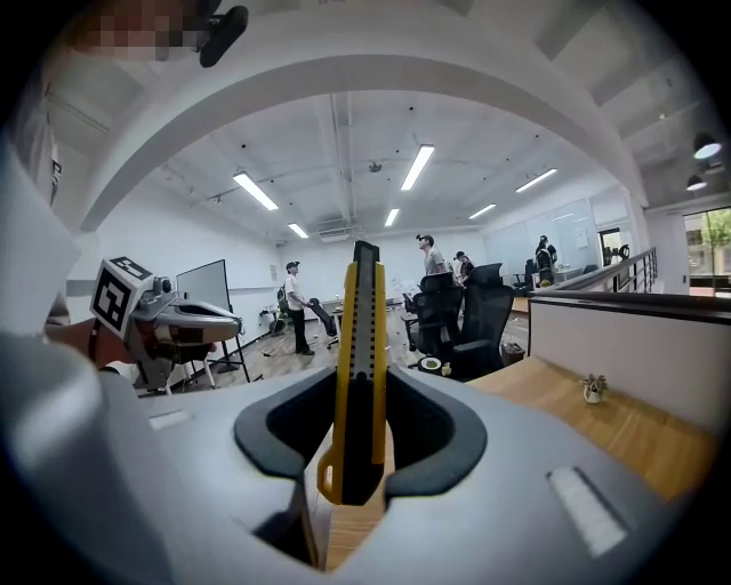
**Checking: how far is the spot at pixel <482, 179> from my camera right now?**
4.010 m

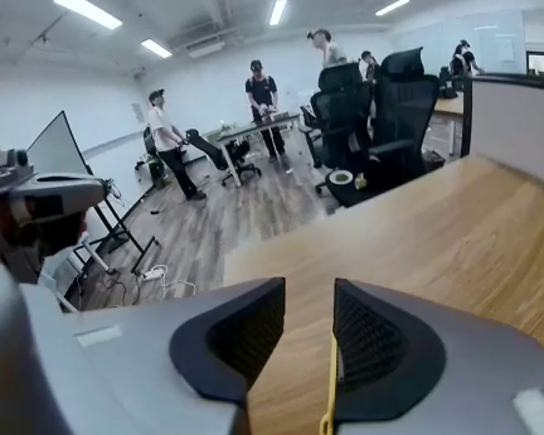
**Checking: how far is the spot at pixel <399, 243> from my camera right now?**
0.298 m

